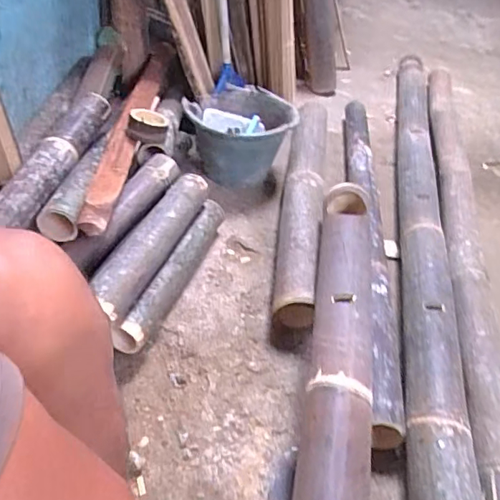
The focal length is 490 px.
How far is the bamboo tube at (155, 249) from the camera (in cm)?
83.7
